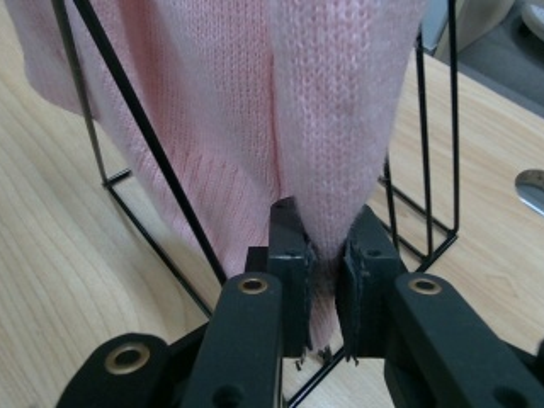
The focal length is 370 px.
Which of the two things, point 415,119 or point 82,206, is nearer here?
point 82,206

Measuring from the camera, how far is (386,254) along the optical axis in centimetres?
7.7

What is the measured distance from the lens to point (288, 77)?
0.234 ft

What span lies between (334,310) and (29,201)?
9.56 inches

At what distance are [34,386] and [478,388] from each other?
0.711ft

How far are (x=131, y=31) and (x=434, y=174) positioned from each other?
237mm

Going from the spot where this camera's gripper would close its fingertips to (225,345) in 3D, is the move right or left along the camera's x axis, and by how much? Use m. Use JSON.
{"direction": "left", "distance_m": 0.020}

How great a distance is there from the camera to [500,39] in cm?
148.0

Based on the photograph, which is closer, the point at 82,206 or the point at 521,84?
the point at 82,206

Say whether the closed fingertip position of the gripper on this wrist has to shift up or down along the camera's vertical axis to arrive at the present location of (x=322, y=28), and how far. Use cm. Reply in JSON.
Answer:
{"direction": "up", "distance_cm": 3.8}

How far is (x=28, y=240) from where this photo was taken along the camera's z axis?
0.783 feet

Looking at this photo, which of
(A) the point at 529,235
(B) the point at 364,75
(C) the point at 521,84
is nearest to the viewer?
(B) the point at 364,75

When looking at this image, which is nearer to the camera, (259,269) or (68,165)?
(259,269)

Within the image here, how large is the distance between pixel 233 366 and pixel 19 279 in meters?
0.225

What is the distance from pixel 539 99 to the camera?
1264 mm

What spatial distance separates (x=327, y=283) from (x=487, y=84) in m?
1.513

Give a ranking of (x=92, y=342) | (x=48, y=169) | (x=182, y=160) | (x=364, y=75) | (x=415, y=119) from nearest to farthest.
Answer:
(x=364, y=75) < (x=182, y=160) < (x=92, y=342) < (x=48, y=169) < (x=415, y=119)

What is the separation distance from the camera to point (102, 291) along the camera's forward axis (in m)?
0.220

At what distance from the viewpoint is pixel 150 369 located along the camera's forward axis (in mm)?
54

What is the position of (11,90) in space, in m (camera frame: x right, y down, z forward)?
(-0.222, -0.097, 0.322)

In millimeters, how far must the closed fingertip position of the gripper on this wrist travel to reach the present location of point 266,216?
25

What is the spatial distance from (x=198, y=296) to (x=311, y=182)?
0.525ft

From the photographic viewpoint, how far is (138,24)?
121 mm

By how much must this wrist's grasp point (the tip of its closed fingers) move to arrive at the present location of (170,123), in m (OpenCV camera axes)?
(-0.053, -0.038, 0.034)

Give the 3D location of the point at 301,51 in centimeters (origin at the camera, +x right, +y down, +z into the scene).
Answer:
(0.6, -2.8, 6.8)

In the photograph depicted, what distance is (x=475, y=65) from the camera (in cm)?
137.2

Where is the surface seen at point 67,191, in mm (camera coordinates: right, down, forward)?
(-142, -9, 262)
